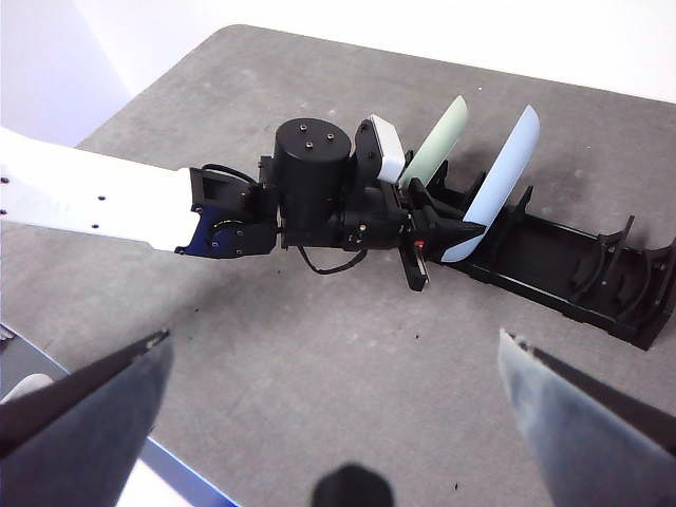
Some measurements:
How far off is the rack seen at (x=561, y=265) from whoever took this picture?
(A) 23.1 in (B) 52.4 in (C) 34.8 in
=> (A)
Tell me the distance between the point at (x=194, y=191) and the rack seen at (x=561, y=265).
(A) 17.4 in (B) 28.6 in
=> (A)
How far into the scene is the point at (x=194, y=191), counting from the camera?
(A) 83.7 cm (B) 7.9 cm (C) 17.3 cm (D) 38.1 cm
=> (D)
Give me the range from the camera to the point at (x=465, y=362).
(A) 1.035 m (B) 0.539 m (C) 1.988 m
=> (B)
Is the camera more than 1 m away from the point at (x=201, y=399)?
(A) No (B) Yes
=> (A)
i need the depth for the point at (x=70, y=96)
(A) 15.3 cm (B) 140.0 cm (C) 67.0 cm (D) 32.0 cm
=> (B)
